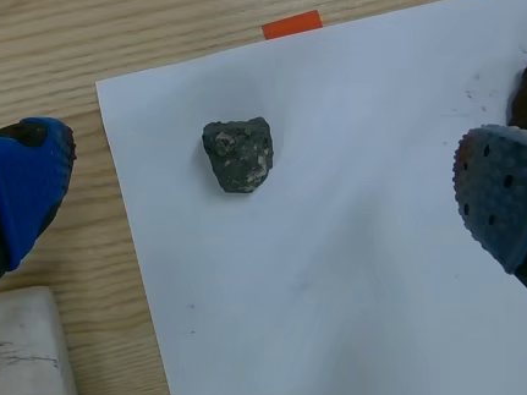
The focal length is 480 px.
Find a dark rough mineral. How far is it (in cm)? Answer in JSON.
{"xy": [239, 146], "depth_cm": 14.6}
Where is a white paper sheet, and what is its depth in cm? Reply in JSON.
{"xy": [334, 292], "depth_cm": 16.9}
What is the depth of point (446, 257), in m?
0.168
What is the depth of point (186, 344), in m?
0.169
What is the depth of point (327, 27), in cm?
16.4
